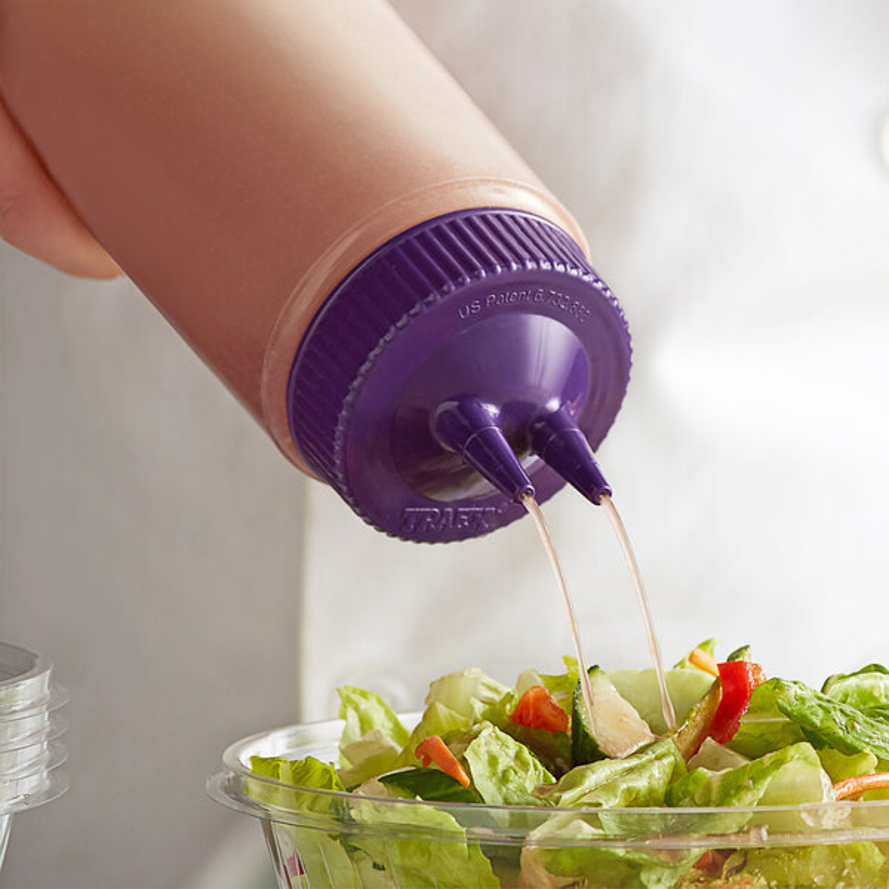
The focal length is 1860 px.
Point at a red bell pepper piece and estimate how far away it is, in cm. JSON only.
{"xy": [734, 697], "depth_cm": 41.2}
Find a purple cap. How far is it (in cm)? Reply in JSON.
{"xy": [457, 372], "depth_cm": 37.5}
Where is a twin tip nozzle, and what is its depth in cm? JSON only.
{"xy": [501, 458], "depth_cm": 37.6}
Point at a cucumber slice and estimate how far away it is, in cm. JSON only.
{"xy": [430, 786], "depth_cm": 38.1}
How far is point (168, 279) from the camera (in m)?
0.408
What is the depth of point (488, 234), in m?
0.373
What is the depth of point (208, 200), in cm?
39.4
